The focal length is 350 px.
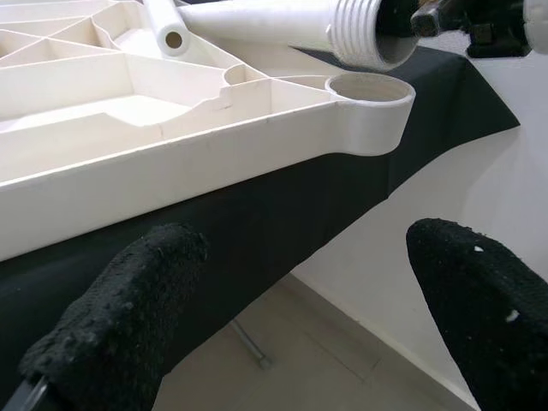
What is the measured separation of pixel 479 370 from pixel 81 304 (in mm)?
78

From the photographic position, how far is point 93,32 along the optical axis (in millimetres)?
364

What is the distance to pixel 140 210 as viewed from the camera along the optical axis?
0.17 m

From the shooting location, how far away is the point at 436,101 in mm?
348

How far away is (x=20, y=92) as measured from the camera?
0.24 meters

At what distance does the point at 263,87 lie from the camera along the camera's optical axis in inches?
9.10

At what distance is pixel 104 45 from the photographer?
352 mm

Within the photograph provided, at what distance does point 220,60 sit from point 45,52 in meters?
0.17

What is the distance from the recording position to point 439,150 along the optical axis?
389 mm

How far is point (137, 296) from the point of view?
65 millimetres

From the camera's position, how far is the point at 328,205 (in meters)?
0.26

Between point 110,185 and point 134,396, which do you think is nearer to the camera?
point 134,396

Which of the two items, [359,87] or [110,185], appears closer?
[110,185]

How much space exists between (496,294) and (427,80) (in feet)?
1.08

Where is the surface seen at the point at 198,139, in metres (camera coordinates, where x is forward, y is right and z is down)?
(0.166, -0.037, -0.032)

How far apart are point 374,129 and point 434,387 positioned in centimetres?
77.1

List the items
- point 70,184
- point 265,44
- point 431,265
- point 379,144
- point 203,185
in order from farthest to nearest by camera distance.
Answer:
point 265,44 → point 379,144 → point 203,185 → point 70,184 → point 431,265

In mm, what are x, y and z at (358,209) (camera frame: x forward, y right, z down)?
(293, 70, 4)

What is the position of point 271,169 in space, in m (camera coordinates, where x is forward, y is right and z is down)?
(0.204, -0.002, -0.021)

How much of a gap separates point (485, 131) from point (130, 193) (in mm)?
407

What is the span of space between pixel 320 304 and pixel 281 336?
126mm

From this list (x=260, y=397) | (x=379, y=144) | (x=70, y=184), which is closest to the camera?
(x=70, y=184)

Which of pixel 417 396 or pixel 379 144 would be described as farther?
pixel 417 396
